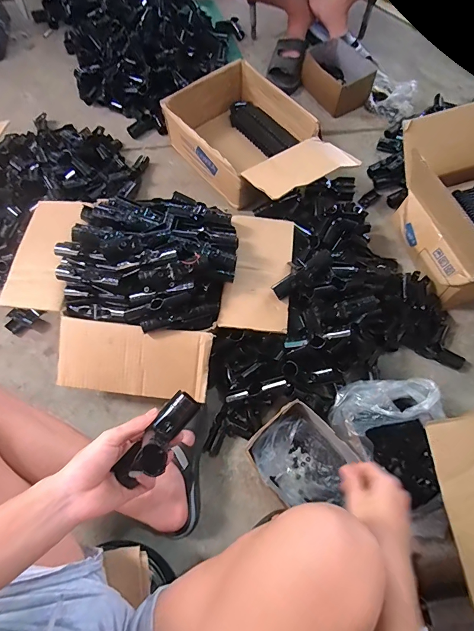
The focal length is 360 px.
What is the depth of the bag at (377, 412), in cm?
69.2
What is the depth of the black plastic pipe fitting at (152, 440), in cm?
42.4
